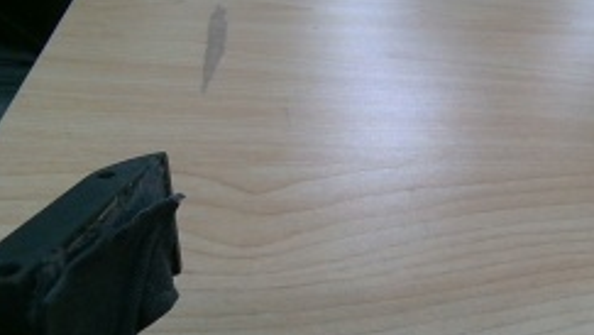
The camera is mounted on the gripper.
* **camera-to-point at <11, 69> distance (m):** 1.614
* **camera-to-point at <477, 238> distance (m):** 0.178
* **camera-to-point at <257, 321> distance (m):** 0.151
